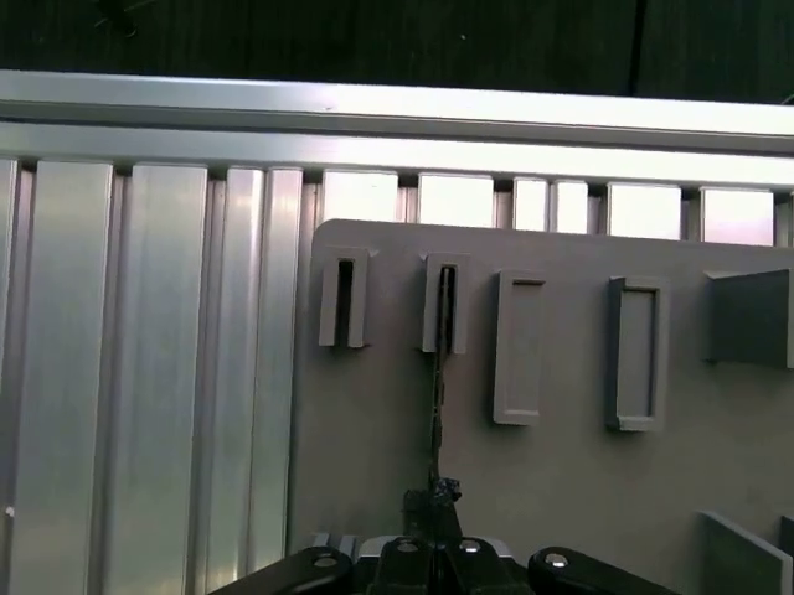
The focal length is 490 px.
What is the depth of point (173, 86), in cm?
20.2
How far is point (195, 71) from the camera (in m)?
1.018
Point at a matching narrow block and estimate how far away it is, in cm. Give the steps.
Position in the image: (519, 315)
Edges: (515, 424), (521, 271)
Apparent size = sqrt((521 - 515)^2 + (424 - 271)^2) = 153 px
Actual size ≈ 5.7 cm
Depth = focal length * actual size / apparent size = 490 * 5.7 / 153 = 18.3 cm
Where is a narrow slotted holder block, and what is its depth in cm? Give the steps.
Position in the image: (751, 304)
Edges: (751, 273), (751, 362)
Apparent size = 362 - 273 = 89 px
Actual size ≈ 3.2 cm
Depth = focal length * actual size / apparent size = 490 * 3.2 / 89 = 17.6 cm
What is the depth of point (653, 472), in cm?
19.4
